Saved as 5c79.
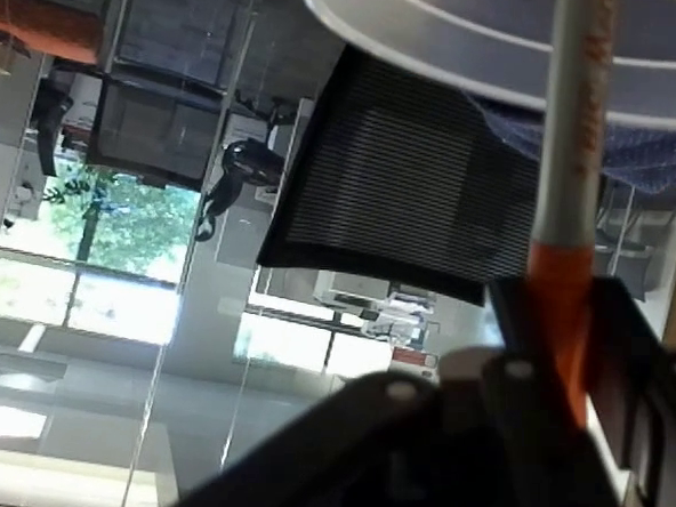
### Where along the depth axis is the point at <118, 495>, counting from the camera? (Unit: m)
4.40

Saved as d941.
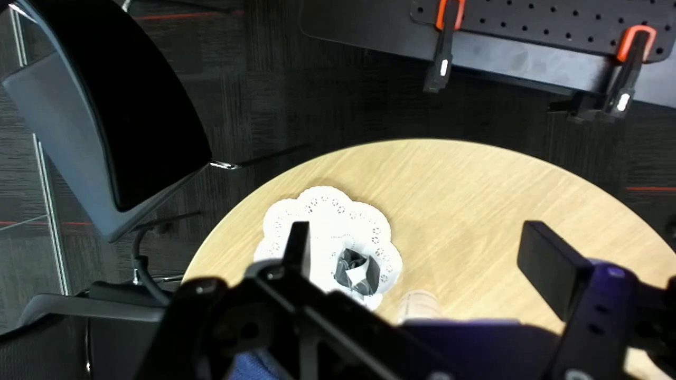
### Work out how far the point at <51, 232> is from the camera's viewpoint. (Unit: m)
1.62

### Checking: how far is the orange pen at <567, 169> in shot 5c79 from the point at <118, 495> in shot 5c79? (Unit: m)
4.58

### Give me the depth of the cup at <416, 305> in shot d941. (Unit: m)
0.56

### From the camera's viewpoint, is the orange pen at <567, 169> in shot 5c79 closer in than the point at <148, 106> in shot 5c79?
yes

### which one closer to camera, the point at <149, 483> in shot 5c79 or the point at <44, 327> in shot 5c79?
point at <149, 483> in shot 5c79

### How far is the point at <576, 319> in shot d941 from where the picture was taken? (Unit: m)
0.09

